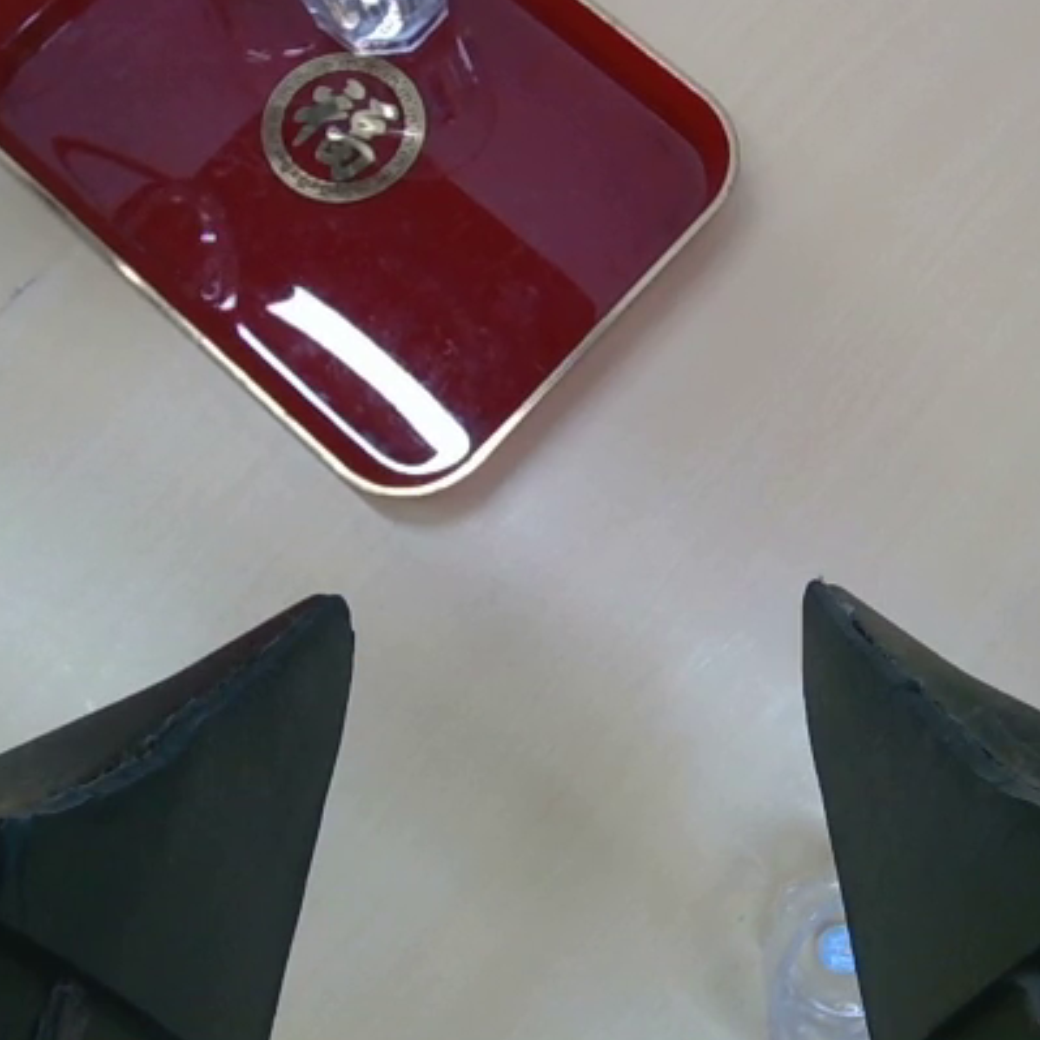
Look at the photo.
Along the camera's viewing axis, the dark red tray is 0.333 meters out.
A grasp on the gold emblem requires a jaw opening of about 0.056 meters.
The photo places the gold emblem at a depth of 0.347 meters.
